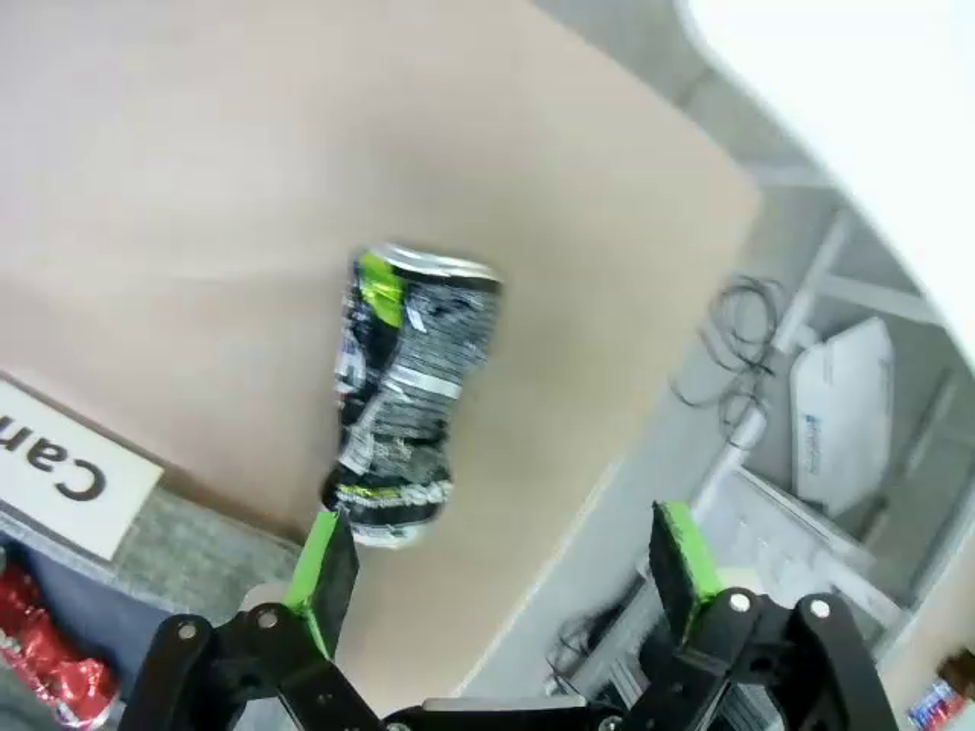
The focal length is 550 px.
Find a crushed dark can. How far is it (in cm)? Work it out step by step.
Location: (421, 311)
Opposite edges: (367, 543), (432, 255)
Apparent size = sqrt((432 - 367)^2 + (543 - 255)^2) = 295 px
True size: about 12.4 cm
Depth = focal length * true size / apparent size = 550 * 12.4 / 295 = 23.1 cm
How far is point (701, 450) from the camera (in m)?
1.358
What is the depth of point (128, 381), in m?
0.235
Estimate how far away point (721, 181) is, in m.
0.272
